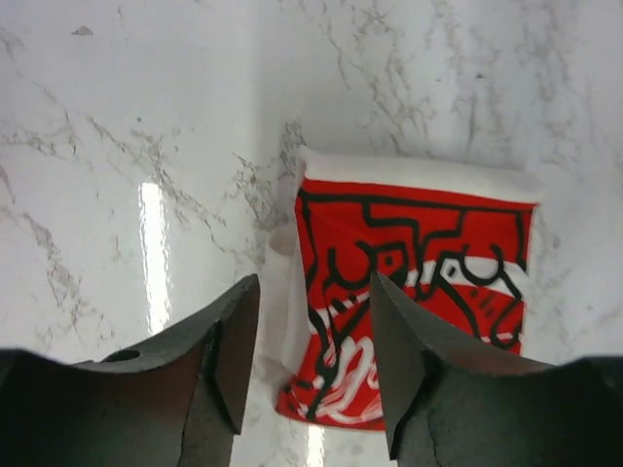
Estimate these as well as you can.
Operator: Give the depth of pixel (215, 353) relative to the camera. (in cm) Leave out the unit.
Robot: 8
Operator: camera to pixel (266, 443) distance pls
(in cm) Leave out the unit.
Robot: 36
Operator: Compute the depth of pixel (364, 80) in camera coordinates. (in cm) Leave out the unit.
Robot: 29
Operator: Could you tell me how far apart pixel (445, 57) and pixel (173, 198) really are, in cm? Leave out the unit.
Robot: 24
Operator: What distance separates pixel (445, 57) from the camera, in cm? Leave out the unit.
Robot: 30
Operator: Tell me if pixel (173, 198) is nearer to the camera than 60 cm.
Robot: Yes
